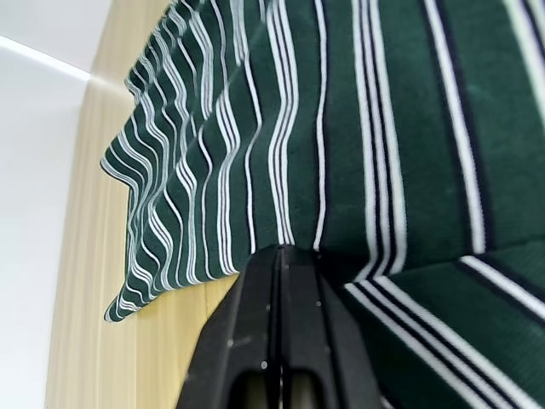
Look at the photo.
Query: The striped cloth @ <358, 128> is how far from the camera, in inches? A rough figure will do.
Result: 3 inches
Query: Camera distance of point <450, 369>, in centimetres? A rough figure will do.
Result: 7 centimetres
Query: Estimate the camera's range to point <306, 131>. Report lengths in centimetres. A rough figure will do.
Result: 9 centimetres
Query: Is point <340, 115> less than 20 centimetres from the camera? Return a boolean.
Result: true
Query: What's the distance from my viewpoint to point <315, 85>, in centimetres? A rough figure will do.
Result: 10 centimetres
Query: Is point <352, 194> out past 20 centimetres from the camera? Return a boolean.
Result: false
